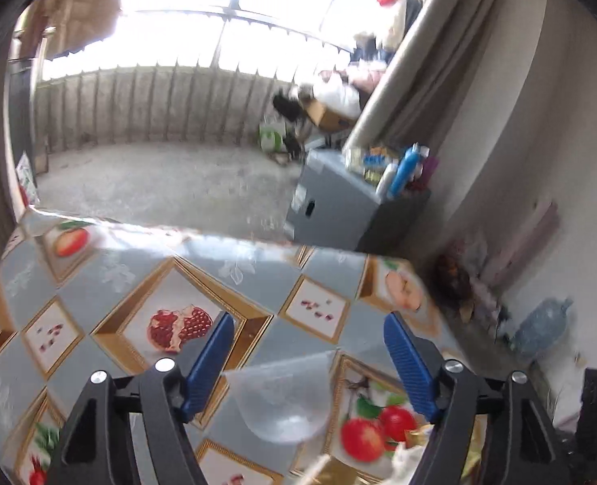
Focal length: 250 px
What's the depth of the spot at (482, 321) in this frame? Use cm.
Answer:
103.8 cm
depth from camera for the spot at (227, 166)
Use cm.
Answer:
148.2 cm
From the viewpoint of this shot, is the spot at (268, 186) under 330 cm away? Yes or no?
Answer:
yes
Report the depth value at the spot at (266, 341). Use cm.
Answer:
21.8 cm
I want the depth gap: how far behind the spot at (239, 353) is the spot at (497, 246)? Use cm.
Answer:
95.2 cm
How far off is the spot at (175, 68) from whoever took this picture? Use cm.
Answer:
125.0 cm
